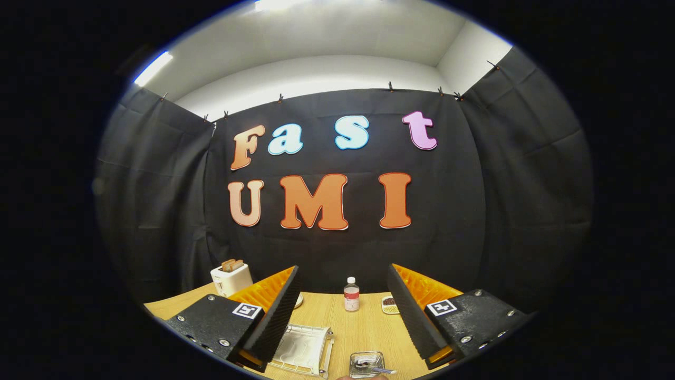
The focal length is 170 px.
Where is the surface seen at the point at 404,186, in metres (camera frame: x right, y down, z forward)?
(0.286, -0.058, 0.769)

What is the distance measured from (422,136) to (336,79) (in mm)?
763

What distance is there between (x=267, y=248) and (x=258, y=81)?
4.964 feet

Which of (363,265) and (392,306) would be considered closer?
(392,306)

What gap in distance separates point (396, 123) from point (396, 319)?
102.0 centimetres

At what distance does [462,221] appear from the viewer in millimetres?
712

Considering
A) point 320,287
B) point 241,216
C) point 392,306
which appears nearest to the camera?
point 392,306

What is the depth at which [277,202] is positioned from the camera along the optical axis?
0.831 metres

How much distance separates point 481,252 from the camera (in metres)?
0.670

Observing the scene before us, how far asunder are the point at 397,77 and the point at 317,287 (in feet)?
5.335

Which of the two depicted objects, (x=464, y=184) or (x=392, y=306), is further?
(x=464, y=184)

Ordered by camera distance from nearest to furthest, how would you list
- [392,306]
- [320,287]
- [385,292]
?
[392,306], [385,292], [320,287]

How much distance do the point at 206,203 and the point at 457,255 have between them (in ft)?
4.956

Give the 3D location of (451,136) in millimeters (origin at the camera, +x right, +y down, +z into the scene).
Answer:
(603, -382, 770)

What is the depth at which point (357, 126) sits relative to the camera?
0.834 metres

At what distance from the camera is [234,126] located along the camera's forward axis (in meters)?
0.934

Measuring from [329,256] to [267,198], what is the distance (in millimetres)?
460

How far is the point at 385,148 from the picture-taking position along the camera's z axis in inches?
31.55

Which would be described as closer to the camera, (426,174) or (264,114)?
(426,174)

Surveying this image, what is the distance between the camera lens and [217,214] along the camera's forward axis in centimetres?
86.5

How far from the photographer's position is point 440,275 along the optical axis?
691 mm

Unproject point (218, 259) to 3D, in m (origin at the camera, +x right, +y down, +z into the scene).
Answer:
(-0.794, 0.462, 0.824)

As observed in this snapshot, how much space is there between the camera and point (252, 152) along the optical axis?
88.8cm
